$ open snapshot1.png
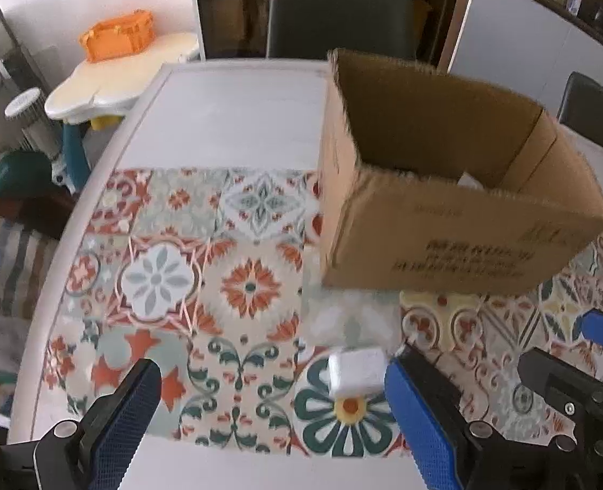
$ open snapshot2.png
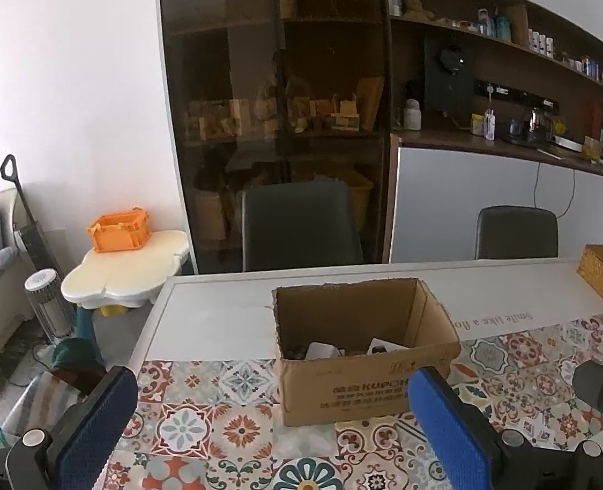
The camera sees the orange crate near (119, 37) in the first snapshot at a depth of 992 mm.
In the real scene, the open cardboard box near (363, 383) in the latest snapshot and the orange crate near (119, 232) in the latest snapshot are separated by 1442 mm, point to point.
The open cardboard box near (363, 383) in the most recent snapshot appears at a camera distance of 386 mm.
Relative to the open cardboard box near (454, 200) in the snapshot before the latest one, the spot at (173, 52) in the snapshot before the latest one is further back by 882 mm.
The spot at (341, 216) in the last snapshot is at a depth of 1106 mm.
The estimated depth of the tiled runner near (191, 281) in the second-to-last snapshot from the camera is 292 mm.
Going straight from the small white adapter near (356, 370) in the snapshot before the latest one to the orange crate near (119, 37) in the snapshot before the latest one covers 1441 mm.
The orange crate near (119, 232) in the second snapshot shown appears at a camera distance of 1431 mm.
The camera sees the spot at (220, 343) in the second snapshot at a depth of 591 mm.
